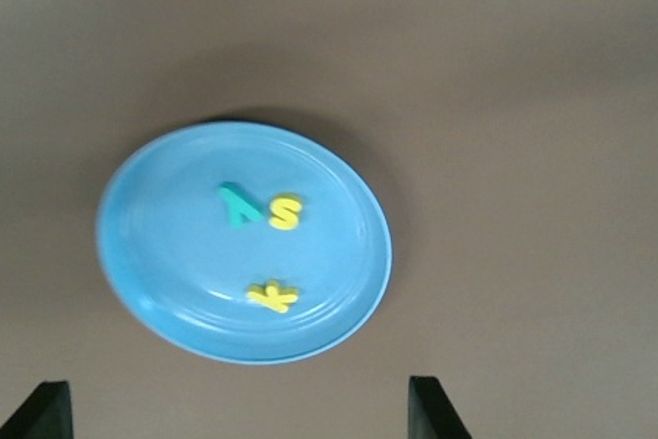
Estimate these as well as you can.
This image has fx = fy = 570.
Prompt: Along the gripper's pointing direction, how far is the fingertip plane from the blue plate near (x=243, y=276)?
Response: 0.248 metres

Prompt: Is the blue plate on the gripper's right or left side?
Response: left

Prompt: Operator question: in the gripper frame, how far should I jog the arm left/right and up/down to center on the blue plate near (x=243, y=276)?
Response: 0.016 metres left and 0.034 metres down

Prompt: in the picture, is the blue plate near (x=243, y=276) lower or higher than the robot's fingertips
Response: higher

